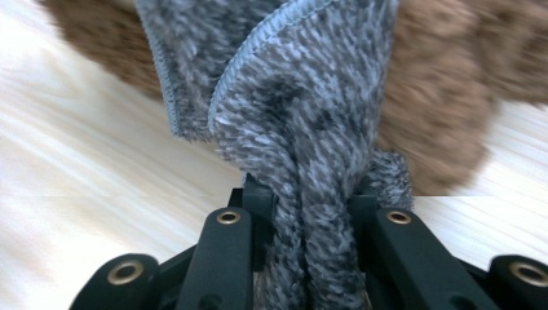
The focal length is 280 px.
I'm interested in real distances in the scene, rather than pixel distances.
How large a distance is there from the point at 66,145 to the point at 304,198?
0.191 m

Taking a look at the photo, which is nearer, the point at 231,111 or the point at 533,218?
the point at 231,111

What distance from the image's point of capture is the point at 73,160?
186mm

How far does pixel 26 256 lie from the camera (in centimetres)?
16.0

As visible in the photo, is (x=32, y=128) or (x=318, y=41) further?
(x=32, y=128)

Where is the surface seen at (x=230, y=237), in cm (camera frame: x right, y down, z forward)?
(-1.0, 1.9, 6.5)

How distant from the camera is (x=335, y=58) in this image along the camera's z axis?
0.068m

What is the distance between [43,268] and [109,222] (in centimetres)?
4.0

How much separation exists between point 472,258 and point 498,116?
0.351ft

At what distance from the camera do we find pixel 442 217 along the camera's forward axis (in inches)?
6.59

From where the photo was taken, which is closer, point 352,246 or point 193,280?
point 193,280

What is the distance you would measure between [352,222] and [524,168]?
0.576ft

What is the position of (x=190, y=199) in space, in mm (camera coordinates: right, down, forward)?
(-51, 28, 174)

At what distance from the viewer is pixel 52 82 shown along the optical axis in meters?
0.217

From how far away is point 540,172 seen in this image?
0.180 m

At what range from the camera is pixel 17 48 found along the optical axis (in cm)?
23.3

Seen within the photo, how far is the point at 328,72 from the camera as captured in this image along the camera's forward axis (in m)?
0.069

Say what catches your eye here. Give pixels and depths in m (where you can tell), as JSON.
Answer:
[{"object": "teddy bear", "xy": [427, 110]}, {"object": "grey fuzzy cloth", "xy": [304, 110], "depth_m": 0.071}]
